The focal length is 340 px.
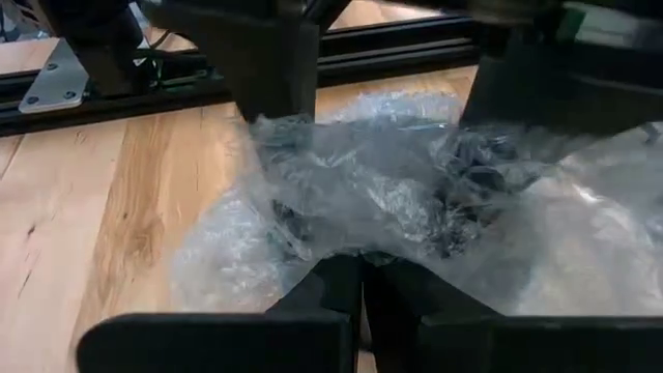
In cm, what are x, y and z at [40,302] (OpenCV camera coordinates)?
(-17.5, 6.7, 19.8)

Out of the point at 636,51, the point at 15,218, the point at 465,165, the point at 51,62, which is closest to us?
the point at 636,51

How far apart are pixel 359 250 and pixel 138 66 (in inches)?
11.74

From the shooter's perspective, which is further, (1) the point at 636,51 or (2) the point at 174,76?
(2) the point at 174,76

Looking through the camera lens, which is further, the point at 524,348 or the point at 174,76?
the point at 174,76

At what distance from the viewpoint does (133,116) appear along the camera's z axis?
0.983 feet

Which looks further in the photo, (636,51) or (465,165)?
(465,165)

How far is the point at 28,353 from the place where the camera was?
18.1 cm

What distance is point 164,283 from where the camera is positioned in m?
0.203

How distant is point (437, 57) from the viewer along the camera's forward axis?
31.7cm

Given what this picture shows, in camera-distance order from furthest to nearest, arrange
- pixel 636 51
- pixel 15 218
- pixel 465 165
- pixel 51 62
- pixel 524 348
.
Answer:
pixel 51 62
pixel 15 218
pixel 465 165
pixel 636 51
pixel 524 348

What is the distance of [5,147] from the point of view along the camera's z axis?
28.0 cm

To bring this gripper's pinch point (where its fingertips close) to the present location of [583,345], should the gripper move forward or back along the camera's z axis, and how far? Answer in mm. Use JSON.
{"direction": "back", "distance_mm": 75}

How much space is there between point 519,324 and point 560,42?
81 mm

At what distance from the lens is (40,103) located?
28.6 cm

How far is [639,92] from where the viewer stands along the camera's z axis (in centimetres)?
7.6

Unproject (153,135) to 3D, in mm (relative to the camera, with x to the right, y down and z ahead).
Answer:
(-153, -47, 283)

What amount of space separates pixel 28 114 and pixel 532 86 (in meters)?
0.373

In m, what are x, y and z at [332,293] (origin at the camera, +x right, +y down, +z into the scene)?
(0.000, 0.020, 0.065)

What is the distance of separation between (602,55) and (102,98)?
0.342 m

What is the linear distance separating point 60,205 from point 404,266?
0.271 m

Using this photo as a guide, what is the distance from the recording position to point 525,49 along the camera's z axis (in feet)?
0.293

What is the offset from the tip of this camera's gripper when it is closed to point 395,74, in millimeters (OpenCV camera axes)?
(48, -130, 210)

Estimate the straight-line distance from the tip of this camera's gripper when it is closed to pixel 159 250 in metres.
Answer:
0.166

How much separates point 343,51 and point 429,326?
0.315 meters

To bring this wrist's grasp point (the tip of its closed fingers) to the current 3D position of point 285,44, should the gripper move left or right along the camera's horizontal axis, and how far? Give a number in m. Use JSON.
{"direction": "left", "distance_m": 0.024}

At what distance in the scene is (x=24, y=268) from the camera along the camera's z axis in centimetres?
21.1
